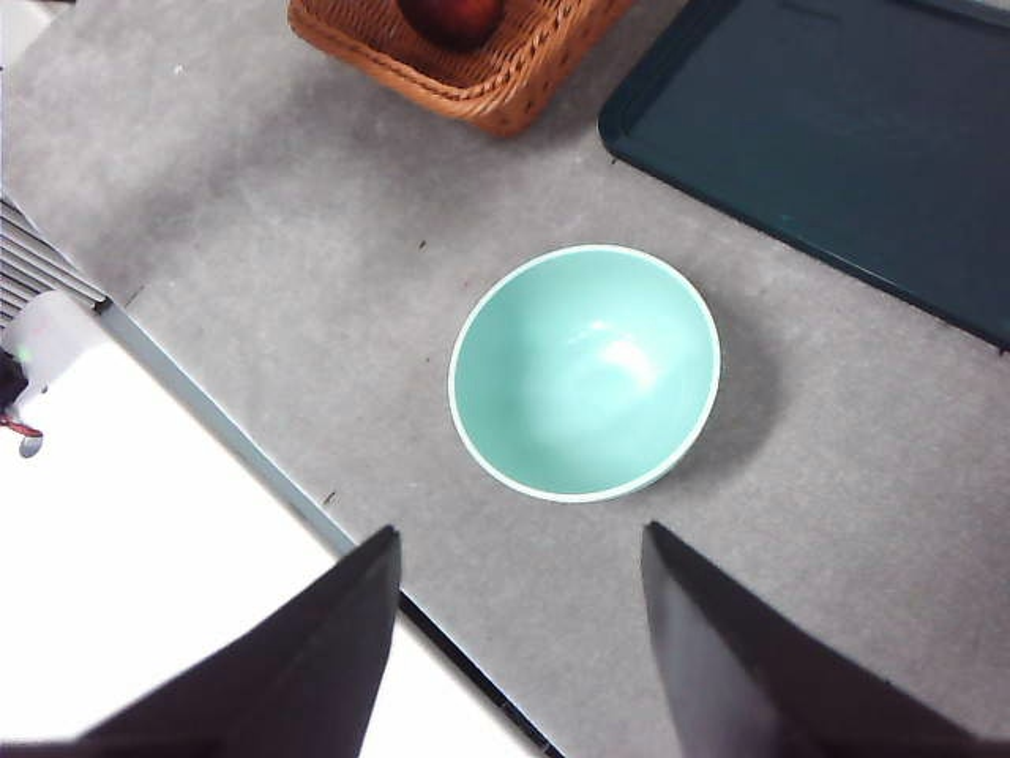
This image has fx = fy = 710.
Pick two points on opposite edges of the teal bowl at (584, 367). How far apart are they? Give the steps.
Physical size ~ 12.2 cm
Edges: (450, 373), (718, 373)
Apparent size = 718 - 450 = 268 px
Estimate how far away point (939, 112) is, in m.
0.355
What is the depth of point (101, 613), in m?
0.401
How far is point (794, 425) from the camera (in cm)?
32.7
